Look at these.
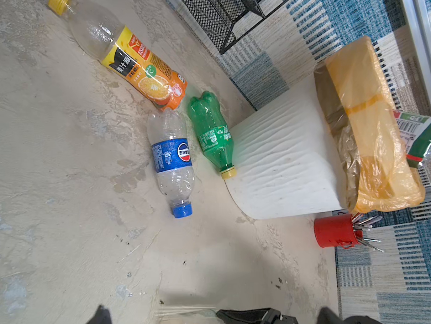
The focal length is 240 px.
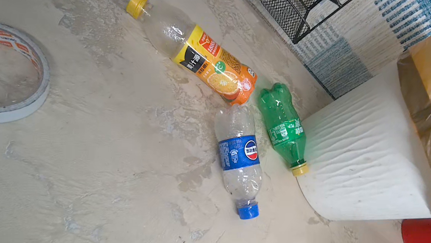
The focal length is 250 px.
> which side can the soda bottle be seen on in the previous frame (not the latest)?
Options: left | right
left
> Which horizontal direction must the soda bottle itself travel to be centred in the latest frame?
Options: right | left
left
